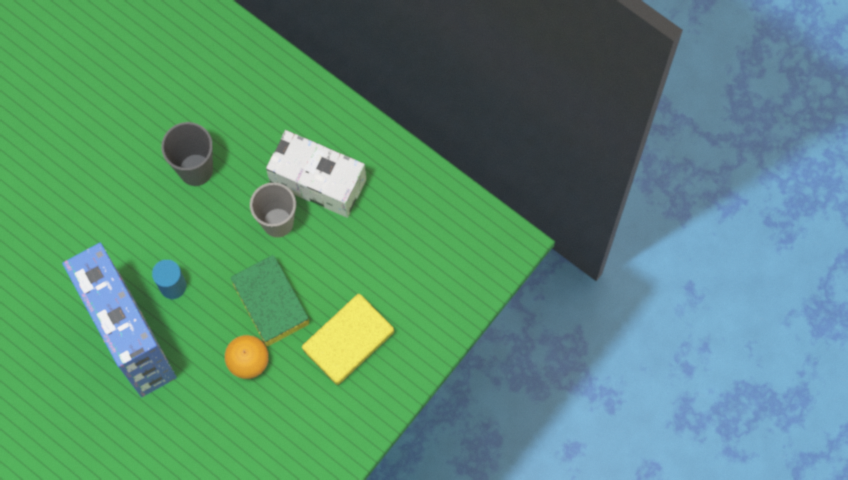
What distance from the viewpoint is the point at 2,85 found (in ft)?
9.544

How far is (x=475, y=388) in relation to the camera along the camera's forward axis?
3593 mm

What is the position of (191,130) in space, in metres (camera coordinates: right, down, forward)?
(-0.338, -0.159, 2.792)

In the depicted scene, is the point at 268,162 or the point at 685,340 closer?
the point at 268,162

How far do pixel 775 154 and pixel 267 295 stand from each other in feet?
4.355

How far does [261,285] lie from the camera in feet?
9.138

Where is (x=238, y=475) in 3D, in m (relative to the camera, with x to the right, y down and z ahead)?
(-0.265, 0.337, 2.744)

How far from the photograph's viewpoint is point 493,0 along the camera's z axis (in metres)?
2.794

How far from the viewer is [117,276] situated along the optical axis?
2.605 meters

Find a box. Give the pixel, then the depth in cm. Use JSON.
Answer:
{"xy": [119, 320], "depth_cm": 258.8}

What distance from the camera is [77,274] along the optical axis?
260.6 centimetres

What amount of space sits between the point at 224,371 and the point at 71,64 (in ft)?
1.760

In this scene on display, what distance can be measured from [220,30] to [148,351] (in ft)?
1.933

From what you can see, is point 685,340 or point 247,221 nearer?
point 247,221

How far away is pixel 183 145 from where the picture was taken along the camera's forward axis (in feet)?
9.293

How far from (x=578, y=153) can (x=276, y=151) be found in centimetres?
55.4

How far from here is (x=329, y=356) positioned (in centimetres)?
276.1

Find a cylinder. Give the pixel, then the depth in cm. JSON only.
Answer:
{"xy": [169, 279], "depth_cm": 274.7}
